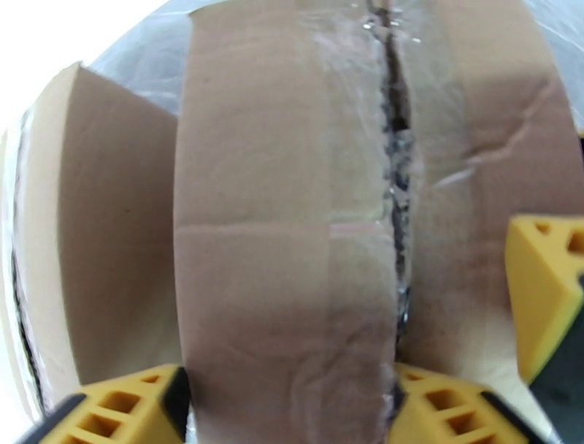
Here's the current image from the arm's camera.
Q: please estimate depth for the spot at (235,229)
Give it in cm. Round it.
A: 9cm.
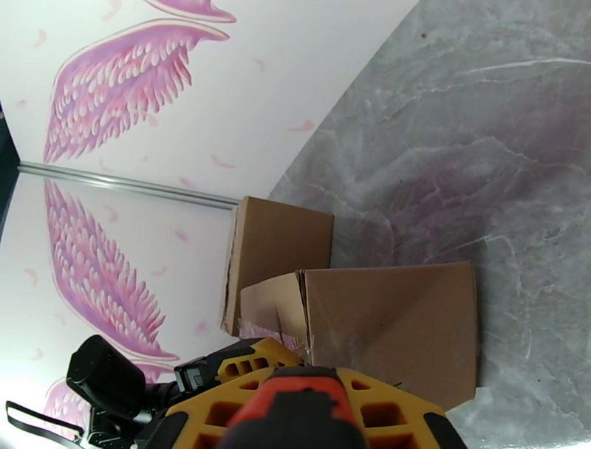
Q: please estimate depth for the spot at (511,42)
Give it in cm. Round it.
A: 23cm.
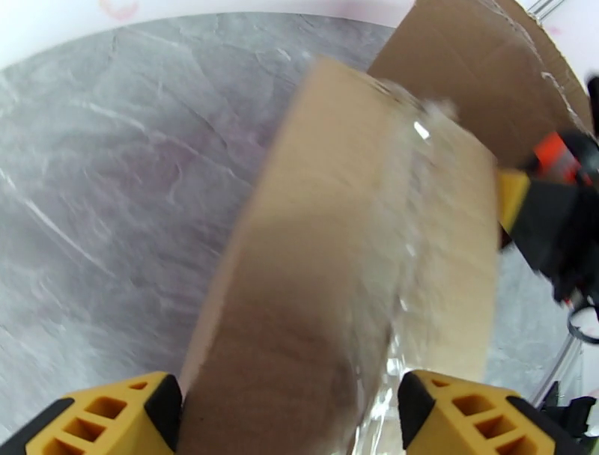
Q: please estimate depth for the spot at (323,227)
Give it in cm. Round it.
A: 11cm.
